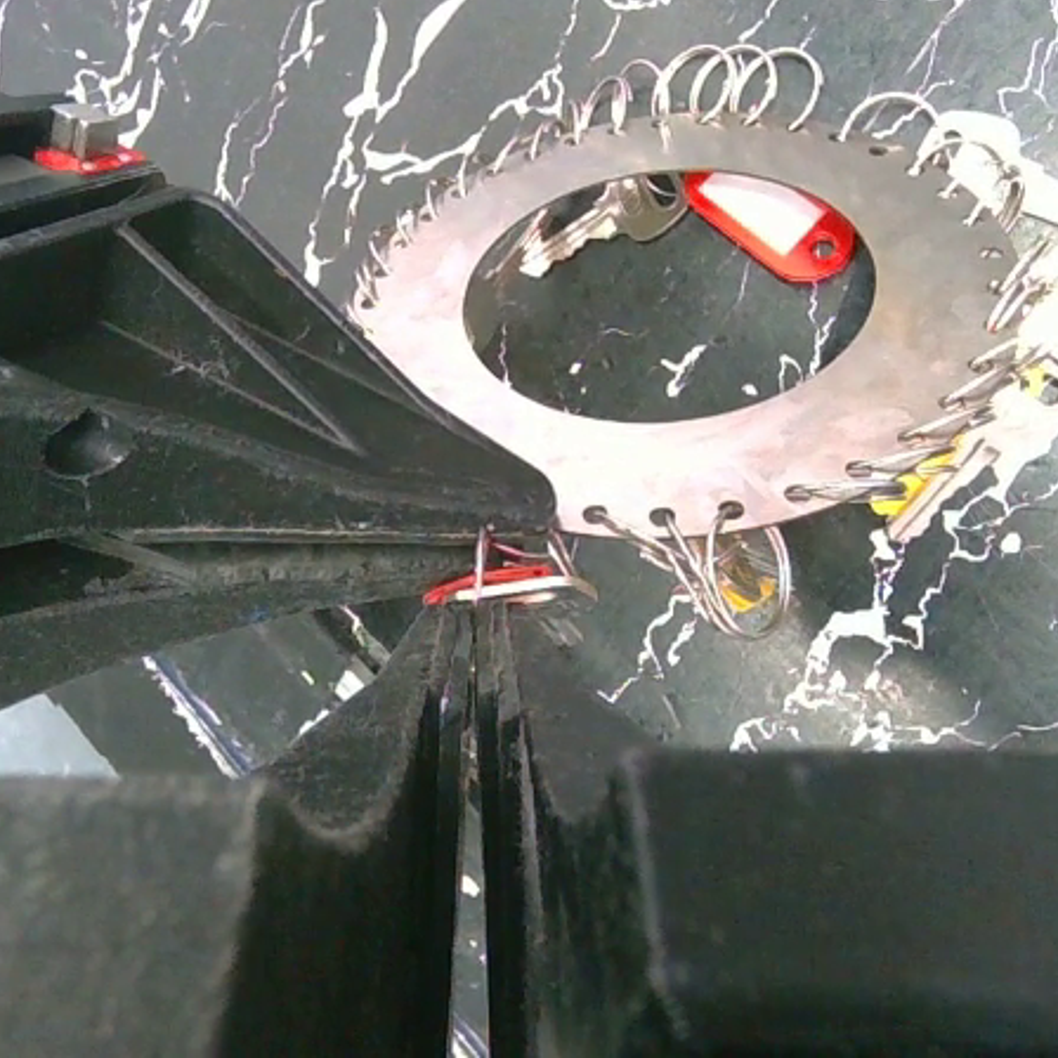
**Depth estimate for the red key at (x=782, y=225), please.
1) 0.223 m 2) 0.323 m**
1

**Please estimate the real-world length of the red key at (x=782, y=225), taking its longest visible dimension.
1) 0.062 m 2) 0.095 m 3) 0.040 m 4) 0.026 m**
3

